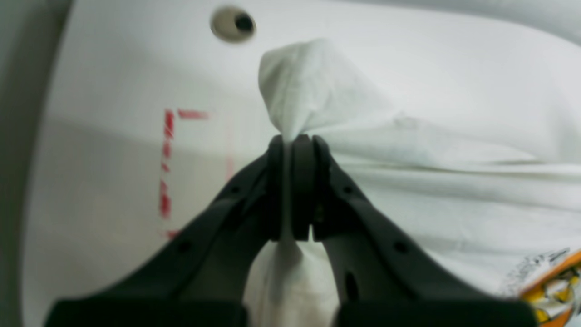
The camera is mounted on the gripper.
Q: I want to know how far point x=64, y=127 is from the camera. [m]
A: approx. 0.314 m
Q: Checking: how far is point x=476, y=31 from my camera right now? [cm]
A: approx. 46.1 cm
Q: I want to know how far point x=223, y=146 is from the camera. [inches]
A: approx. 13.0 in
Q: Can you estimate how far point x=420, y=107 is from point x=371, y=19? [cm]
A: approx. 19.1 cm
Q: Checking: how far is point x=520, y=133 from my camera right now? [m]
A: approx. 0.368 m
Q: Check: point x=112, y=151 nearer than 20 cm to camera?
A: no
